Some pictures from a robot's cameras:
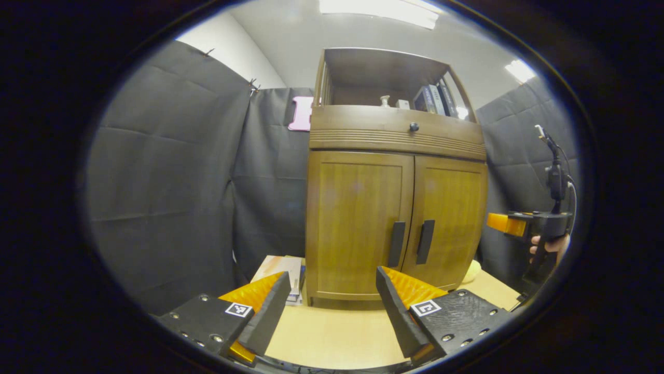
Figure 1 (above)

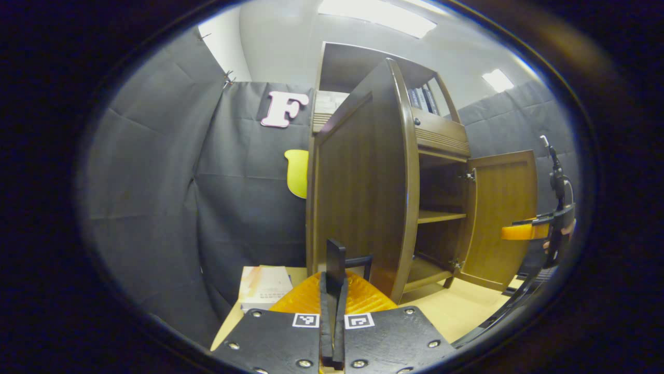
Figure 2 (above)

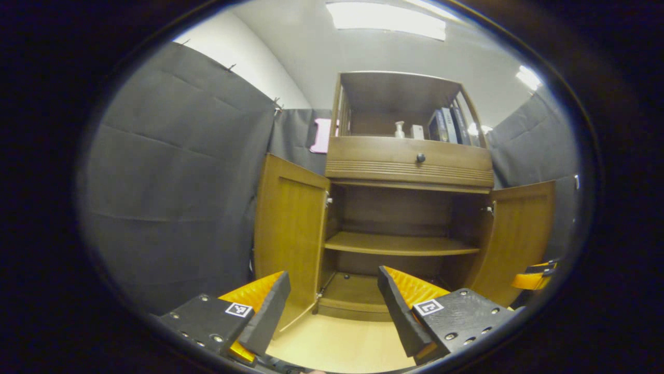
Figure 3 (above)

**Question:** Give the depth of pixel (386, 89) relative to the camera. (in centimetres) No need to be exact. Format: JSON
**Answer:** {"result_cm": 69}

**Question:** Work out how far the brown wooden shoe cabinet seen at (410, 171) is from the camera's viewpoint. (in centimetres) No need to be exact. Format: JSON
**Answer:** {"result_cm": 46}

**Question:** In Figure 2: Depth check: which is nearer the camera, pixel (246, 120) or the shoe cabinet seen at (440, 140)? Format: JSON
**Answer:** {"result": "shoe cabinet seen at (440, 140)"}

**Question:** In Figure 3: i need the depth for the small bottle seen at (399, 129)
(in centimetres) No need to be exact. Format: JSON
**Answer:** {"result_cm": 71}

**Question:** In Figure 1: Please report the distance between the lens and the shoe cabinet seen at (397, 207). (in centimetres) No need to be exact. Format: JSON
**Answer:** {"result_cm": 44}

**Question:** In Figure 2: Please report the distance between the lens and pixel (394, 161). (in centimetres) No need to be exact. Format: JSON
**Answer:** {"result_cm": 14}

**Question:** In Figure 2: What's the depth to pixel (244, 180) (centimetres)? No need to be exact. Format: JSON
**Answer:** {"result_cm": 83}

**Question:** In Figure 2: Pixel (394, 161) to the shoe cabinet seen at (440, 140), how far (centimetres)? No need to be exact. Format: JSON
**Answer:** {"result_cm": 48}

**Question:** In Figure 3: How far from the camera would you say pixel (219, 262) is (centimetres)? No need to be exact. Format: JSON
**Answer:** {"result_cm": 71}

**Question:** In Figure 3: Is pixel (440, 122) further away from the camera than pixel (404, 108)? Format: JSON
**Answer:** {"result": false}

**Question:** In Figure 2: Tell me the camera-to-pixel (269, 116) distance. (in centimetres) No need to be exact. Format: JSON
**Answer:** {"result_cm": 92}

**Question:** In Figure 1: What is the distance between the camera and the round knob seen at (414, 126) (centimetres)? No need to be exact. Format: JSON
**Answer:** {"result_cm": 40}

